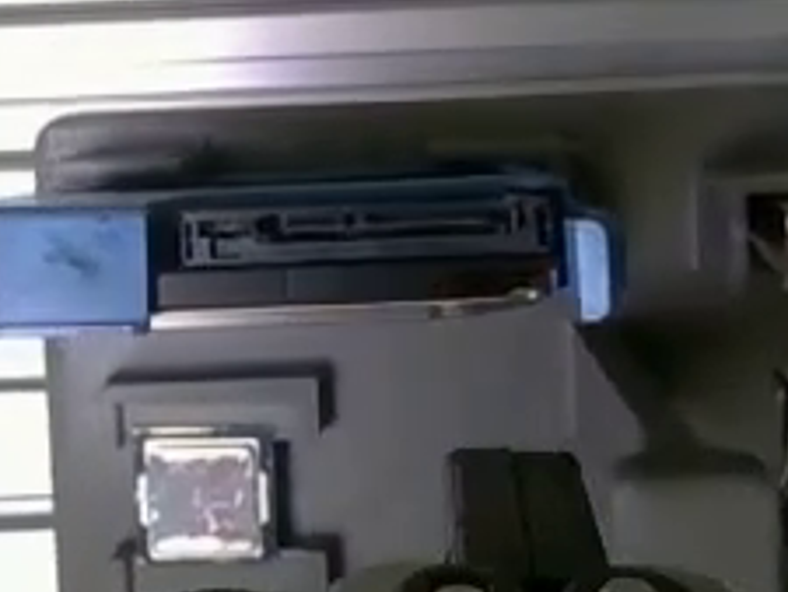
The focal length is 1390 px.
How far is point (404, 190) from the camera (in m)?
0.232
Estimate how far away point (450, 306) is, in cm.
22.8
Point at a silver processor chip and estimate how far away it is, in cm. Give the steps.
Position in the image: (208, 485)
Endpoints: (138, 499), (271, 499)
Span in pixels = 271 - 138 = 133 px
Real span ≈ 3.5 cm
Distance = focal length * real span / span in pixels = 1390 * 3.5 / 133 = 36.6 cm
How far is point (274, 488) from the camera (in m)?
0.373
